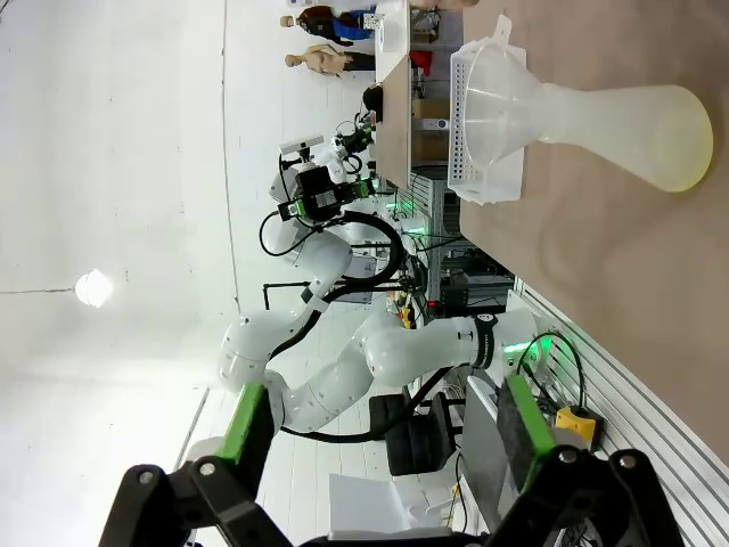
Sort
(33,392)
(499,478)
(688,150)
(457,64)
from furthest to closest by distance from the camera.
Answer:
(33,392)
(499,478)
(457,64)
(688,150)

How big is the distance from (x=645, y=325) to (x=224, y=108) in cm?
452.0

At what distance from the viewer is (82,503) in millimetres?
2138

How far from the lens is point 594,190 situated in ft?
1.52

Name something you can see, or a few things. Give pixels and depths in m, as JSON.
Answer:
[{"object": "flask", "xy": [615, 114], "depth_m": 0.263}]

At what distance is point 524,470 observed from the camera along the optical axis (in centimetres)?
9.9

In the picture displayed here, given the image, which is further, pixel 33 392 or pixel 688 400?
pixel 33 392

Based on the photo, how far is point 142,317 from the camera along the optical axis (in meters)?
4.54

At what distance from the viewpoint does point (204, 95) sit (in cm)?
395.8

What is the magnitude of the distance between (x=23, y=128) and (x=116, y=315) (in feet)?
8.73

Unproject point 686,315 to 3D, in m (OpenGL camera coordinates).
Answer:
(0.310, -0.035, -0.314)

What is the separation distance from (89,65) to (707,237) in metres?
5.33

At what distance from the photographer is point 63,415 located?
292.9 cm

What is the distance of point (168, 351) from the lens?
4110 millimetres

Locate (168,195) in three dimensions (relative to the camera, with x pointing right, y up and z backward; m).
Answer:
(-2.211, 0.933, -4.211)

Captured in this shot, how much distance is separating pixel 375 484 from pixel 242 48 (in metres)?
4.32

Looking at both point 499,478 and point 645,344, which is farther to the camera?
point 499,478

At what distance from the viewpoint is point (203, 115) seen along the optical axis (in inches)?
158.59
